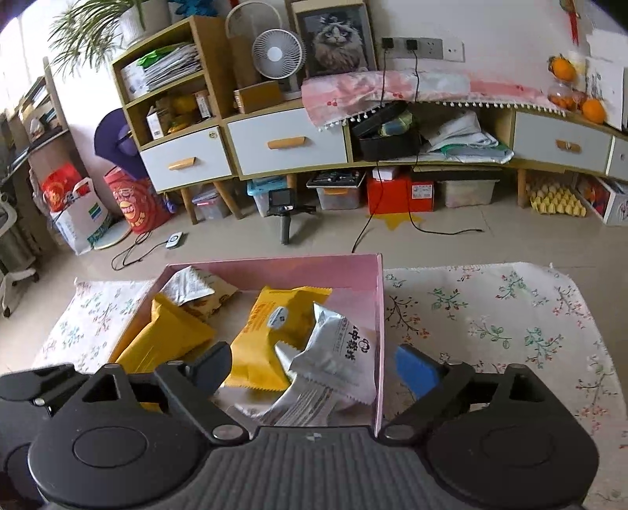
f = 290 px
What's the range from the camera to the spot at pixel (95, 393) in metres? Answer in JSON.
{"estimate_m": 0.064}
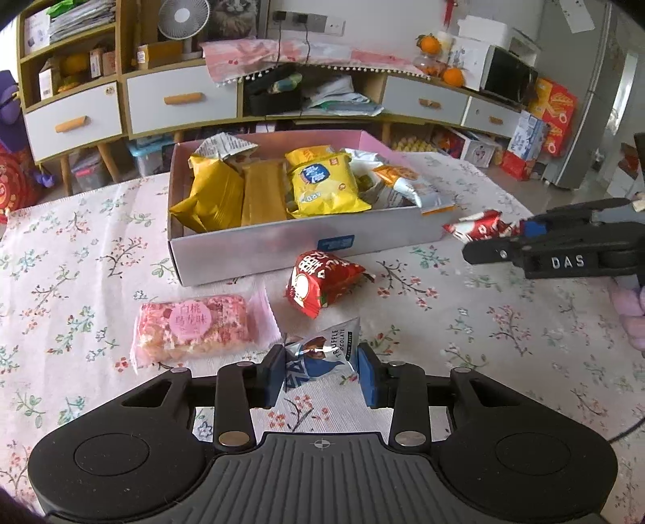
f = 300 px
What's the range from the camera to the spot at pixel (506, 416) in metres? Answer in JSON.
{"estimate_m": 0.060}
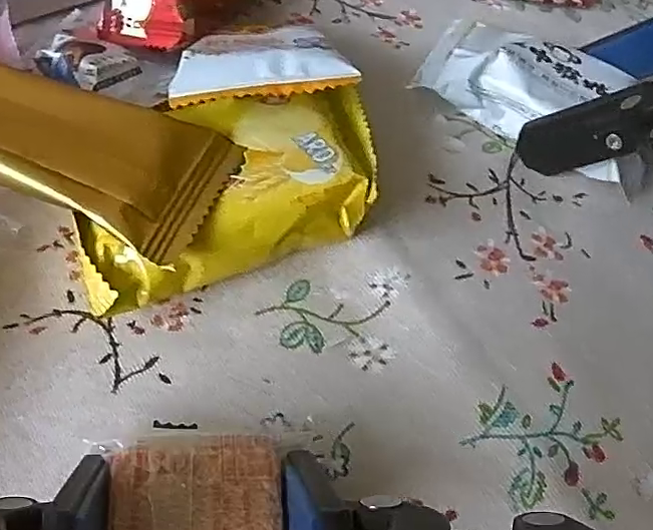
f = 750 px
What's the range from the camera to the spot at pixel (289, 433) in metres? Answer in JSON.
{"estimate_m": 0.173}
